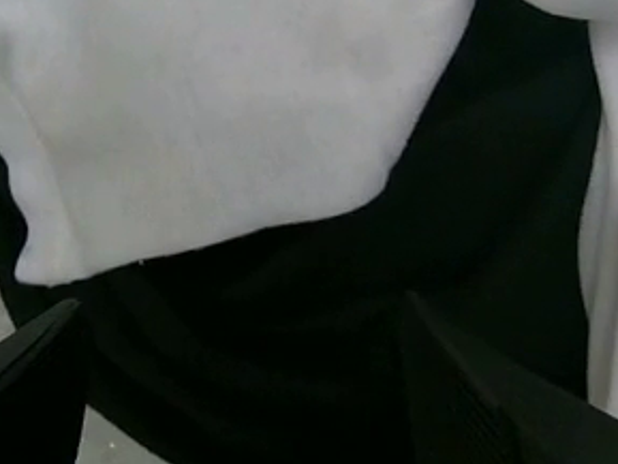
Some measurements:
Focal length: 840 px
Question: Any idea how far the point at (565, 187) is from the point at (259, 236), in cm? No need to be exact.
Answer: 7 cm

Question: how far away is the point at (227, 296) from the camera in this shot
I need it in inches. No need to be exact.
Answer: 8 in

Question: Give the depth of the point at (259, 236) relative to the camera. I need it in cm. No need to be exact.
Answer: 19 cm

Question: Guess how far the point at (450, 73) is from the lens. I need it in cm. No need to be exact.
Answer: 18 cm

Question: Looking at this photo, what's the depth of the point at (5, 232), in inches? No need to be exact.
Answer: 10 in

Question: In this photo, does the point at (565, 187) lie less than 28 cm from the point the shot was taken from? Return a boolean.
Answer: True

